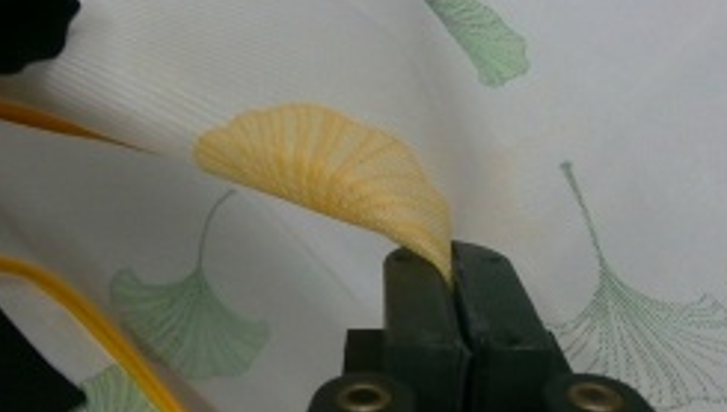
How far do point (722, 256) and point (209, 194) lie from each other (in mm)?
171

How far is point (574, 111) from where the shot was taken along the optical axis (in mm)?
231

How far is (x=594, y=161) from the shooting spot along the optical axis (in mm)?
222

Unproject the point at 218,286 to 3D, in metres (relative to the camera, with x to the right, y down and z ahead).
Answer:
(-0.046, 0.026, 0.207)

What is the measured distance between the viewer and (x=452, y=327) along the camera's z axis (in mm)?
84

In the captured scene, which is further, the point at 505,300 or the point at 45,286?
the point at 45,286

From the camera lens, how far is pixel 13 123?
0.235m

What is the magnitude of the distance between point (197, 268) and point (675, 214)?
15.9 centimetres

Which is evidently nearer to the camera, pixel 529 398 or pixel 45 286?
pixel 529 398

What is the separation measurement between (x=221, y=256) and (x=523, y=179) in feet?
0.343

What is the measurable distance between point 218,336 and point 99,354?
0.037 m

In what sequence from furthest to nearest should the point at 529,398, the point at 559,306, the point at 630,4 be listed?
the point at 630,4 → the point at 559,306 → the point at 529,398

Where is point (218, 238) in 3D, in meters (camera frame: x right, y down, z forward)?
(-0.048, 0.011, 0.214)

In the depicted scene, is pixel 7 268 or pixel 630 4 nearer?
pixel 7 268

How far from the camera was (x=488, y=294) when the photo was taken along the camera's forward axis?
91 mm

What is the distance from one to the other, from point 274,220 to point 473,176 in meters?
0.069

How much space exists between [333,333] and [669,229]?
116mm

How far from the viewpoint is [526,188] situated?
218mm

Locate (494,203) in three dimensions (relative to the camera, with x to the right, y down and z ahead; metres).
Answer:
(0.044, -0.001, 0.217)

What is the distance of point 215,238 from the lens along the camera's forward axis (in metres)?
0.214

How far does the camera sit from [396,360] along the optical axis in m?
0.079

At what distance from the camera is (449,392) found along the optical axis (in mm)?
79

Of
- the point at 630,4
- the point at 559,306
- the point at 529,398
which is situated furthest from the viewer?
the point at 630,4
